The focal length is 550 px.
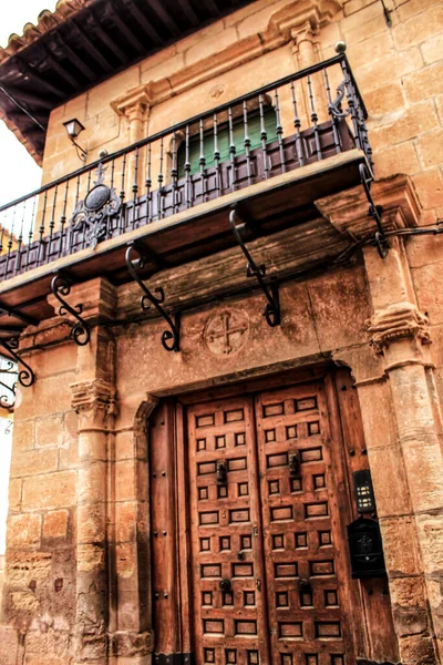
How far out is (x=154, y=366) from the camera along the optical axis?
4586 millimetres

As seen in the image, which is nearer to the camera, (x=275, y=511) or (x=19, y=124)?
(x=275, y=511)

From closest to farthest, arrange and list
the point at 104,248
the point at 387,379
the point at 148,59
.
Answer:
1. the point at 387,379
2. the point at 104,248
3. the point at 148,59

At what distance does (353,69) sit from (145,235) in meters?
2.39

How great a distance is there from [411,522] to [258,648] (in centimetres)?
143

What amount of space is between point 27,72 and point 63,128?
2.27 feet

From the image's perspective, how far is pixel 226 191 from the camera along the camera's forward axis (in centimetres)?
416

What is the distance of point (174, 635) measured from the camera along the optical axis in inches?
157

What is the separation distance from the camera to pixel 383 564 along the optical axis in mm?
3355

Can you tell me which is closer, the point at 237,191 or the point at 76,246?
the point at 237,191

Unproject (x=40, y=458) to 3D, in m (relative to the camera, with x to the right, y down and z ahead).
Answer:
(-1.60, 1.11, 4.85)

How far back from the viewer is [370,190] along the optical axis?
3.66 m

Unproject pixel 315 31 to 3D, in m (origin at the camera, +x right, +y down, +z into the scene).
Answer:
(0.87, -2.79, 5.10)

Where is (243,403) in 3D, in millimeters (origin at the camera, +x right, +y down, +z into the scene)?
(171, 565, 4340)

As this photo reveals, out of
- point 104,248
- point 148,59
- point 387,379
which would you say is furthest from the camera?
point 148,59

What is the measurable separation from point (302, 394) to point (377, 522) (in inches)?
41.9

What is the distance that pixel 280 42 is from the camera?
5273mm

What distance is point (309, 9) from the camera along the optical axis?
509 centimetres

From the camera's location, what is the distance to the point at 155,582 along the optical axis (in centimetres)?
419

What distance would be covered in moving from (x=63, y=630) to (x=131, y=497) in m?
1.14

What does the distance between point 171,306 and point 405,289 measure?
1947 mm

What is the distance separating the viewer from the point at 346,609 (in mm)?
3547

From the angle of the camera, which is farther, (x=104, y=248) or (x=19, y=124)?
(x=19, y=124)
